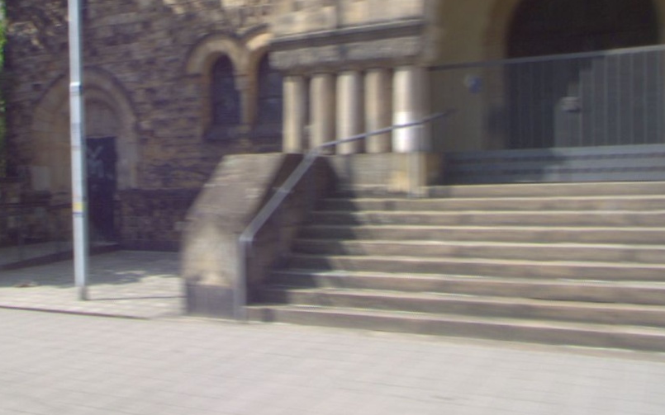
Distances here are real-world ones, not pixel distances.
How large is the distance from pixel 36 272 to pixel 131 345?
6371 mm

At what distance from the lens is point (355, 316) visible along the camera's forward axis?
337 inches

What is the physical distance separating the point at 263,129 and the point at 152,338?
8264mm

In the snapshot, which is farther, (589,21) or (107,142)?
(107,142)

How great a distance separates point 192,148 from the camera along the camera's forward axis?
642 inches

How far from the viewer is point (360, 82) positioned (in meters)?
11.6

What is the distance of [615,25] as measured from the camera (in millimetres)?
13155

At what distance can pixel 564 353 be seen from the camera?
7620 mm

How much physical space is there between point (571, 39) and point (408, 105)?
3.60 meters

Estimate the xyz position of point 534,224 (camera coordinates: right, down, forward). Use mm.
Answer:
(2206, 186, 9826)

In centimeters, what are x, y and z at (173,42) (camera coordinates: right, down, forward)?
(-326, -326, 1634)

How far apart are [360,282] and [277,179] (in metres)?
1.61

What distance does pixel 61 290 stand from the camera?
444 inches

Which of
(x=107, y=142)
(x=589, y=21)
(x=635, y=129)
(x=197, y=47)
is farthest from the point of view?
(x=107, y=142)

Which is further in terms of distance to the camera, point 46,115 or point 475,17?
point 46,115

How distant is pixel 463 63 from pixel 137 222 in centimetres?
723

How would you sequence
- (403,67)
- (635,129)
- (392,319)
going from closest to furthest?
1. (392,319)
2. (403,67)
3. (635,129)

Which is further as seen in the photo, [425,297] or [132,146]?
[132,146]

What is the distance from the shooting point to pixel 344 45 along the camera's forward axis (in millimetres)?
11255

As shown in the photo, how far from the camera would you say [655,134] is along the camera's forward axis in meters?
10.9

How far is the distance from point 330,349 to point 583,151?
203 inches

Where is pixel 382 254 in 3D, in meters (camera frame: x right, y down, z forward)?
(0.54, 0.53, 9.80)

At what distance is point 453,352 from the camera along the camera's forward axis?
753cm
